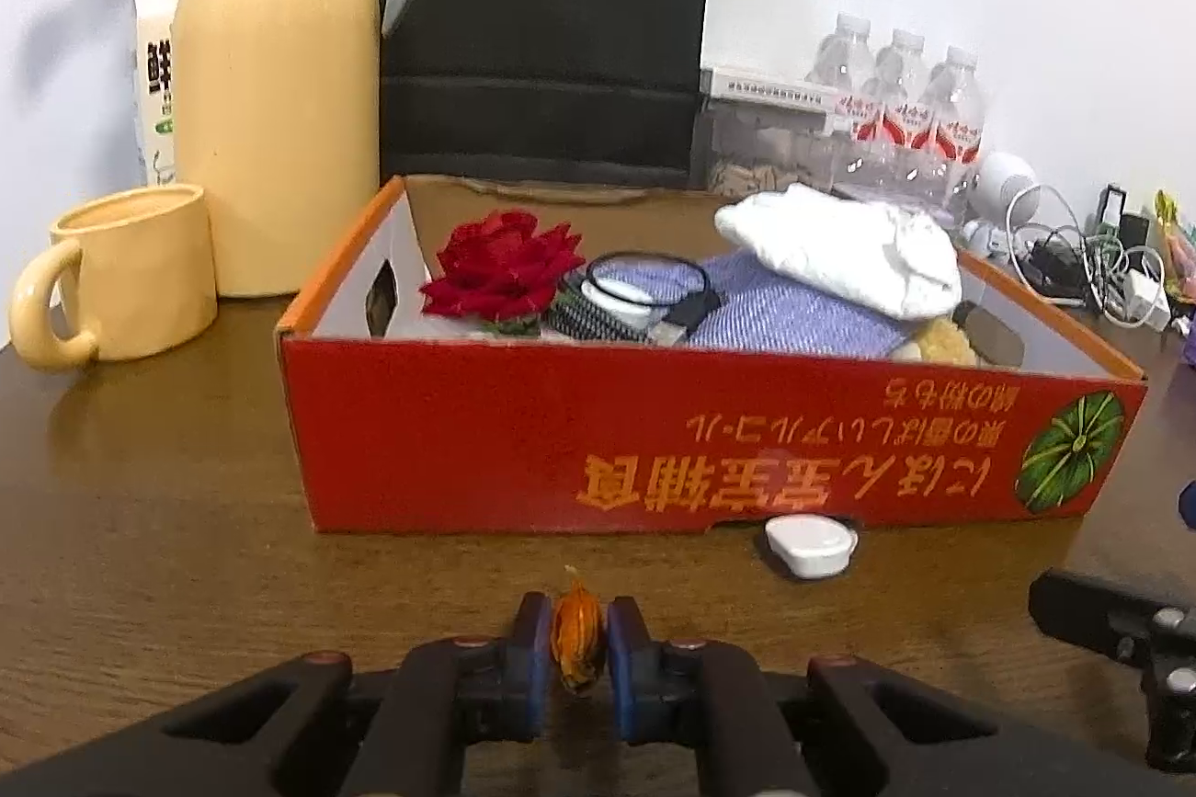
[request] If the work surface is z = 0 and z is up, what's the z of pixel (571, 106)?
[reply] 105 millimetres
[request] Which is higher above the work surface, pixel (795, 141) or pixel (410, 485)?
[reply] pixel (795, 141)
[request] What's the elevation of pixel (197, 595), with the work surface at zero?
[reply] 0 millimetres
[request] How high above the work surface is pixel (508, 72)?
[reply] 130 millimetres
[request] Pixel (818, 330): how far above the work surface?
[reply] 63 millimetres
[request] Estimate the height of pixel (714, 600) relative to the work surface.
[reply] 0 millimetres
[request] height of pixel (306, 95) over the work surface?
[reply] 124 millimetres
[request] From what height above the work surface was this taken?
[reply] 148 millimetres
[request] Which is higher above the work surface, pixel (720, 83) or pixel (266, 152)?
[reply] pixel (720, 83)
